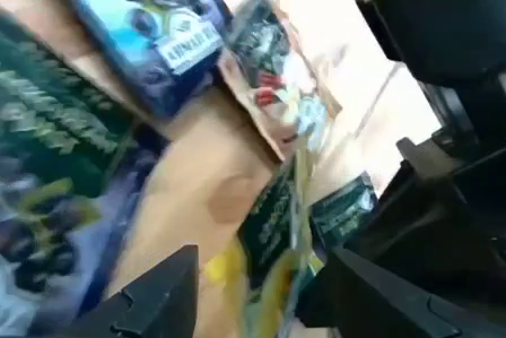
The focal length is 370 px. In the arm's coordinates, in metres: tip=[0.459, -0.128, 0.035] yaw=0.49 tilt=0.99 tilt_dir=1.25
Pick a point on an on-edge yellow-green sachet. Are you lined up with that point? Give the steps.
On-edge yellow-green sachet: at (271, 261)
Where the gripper would land if it went straight down: (219, 270)
Gap right in the picture ≈ 0.019 m
Gap up in the picture ≈ 0.004 m
Picture right, in the arm's axes = (cos(yaw), sin(yaw)) = (cos(0.49), sin(0.49)) = (0.882, 0.471)
Picture up, in the arm's axes = (-sin(yaw), cos(yaw)) = (-0.471, 0.882)
Move = gap right × picture right + gap up × picture up = 0.019 × (0.882, 0.471) + 0.004 × (-0.471, 0.882) = (0.015, 0.012) m
New position = tip + move = (0.459, -0.128) + (0.015, 0.012) = (0.474, -0.116) m
Distance to move = √(0.015² + 0.012²) = 0.019 m
Lined up (within 0.02 m)? 0.019 < 0.02, so yes
